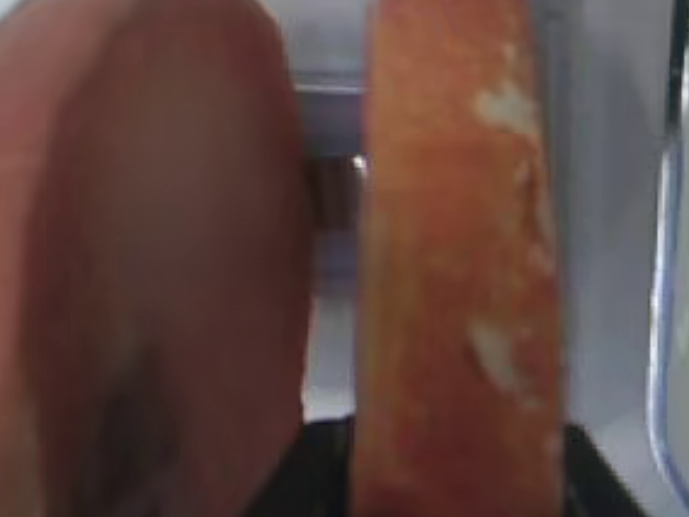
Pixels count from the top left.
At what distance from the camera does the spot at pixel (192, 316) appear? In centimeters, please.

13.4 centimeters

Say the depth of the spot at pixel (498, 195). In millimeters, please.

95 millimeters

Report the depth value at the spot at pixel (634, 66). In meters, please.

0.172 meters

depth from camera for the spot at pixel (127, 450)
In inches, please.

4.6 inches

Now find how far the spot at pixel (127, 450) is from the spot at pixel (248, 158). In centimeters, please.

4.6 centimeters

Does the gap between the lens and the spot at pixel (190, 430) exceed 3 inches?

yes

